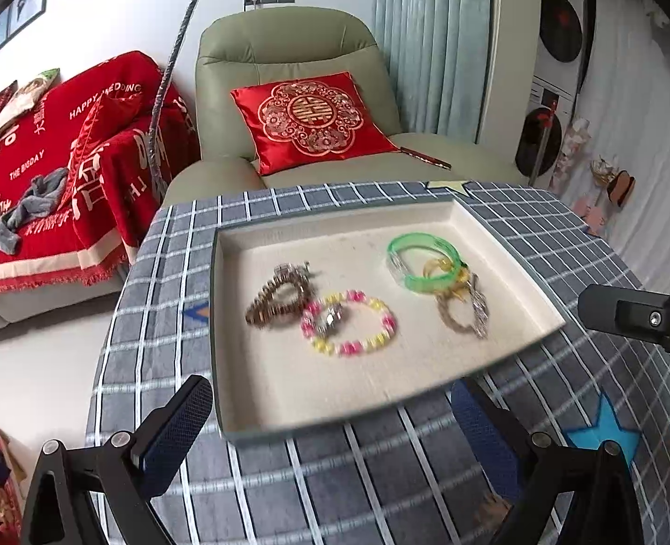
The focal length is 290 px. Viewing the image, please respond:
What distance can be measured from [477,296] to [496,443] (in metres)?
0.194

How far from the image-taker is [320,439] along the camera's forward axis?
164mm

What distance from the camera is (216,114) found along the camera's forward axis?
824 millimetres

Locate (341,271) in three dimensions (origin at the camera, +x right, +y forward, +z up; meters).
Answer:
(0.006, 0.276, 0.001)

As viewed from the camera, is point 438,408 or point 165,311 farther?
point 165,311

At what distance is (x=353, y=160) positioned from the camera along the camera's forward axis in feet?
2.471

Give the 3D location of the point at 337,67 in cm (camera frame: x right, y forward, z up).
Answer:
(1.3, 90.0, 77.8)

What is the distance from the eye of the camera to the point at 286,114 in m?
0.744

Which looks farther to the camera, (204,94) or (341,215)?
(204,94)

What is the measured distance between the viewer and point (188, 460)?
145 millimetres

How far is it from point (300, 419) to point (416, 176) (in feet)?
2.109

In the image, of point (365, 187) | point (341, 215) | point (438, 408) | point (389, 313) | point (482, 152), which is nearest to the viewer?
point (438, 408)

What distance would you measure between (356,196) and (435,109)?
0.869 m

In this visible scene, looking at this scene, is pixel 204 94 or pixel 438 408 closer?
pixel 438 408

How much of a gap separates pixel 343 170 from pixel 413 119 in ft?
2.159

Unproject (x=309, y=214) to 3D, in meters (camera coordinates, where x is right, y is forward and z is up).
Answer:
(-0.027, 0.303, 0.062)

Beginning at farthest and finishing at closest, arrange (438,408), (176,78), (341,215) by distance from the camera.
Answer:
(176,78), (341,215), (438,408)

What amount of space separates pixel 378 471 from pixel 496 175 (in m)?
0.792

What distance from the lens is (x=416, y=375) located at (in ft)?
0.646

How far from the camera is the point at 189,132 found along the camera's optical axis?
1.090 metres

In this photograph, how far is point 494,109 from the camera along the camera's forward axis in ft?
2.857

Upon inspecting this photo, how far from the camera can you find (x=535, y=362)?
0.202m

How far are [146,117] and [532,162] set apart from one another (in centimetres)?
187.3
